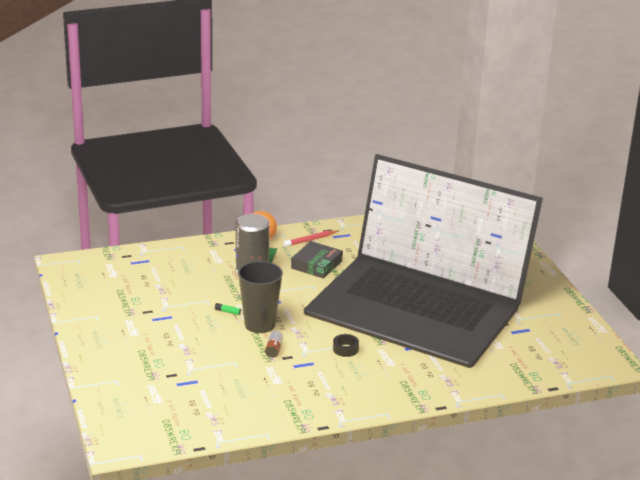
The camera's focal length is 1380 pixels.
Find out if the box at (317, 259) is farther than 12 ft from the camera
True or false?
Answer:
false
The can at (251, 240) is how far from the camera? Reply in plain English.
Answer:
The can at (251, 240) has a depth from the camera of 8.7 ft.
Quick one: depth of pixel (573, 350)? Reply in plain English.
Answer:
By my estimate, pixel (573, 350) is 8.3 ft from the camera.
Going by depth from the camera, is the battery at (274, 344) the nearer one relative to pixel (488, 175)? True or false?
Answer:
true
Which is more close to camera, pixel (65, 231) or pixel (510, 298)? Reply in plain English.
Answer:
When pixel (65, 231) and pixel (510, 298) are compared by distance to the camera, the closer is pixel (510, 298).
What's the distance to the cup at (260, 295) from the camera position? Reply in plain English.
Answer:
The estimated depth of the cup at (260, 295) from the camera is 8.2 ft.
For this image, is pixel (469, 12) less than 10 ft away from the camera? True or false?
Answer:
false
